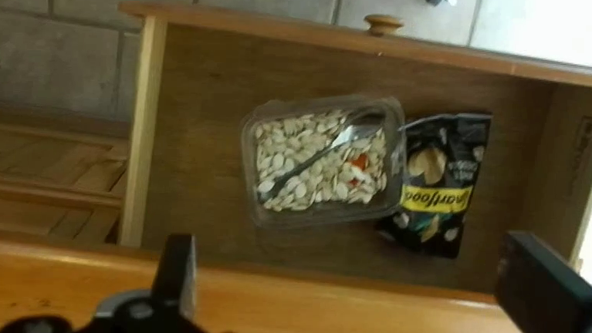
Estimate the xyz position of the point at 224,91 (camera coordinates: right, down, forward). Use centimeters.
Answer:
(-8.7, -9.1, 68.1)

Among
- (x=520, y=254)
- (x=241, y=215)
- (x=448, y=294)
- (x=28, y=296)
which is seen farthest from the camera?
(x=241, y=215)

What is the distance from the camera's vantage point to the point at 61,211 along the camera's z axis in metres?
0.667

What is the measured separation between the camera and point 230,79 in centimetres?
67.8

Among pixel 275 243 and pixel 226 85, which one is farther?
pixel 275 243

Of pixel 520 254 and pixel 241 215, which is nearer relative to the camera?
pixel 520 254

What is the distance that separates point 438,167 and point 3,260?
48.1 centimetres

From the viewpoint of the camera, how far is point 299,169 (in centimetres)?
67.3

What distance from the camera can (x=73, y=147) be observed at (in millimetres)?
1010

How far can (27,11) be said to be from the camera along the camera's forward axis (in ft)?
4.008

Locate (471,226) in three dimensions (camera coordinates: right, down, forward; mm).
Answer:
(223, 78, 752)

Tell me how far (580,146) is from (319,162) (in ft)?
0.937

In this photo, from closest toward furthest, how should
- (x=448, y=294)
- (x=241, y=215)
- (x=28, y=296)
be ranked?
(x=28, y=296), (x=448, y=294), (x=241, y=215)

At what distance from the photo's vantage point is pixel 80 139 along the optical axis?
1.082 m

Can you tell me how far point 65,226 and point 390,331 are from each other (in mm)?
379

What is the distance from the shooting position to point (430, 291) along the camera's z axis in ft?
1.649

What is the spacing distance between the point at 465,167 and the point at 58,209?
497 millimetres

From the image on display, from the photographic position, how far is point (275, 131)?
0.669 m

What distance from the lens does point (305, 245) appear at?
0.728 meters

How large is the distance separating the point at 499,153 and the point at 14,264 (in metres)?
0.574

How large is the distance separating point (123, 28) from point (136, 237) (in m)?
0.767

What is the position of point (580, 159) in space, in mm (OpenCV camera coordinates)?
(310, -7, 658)
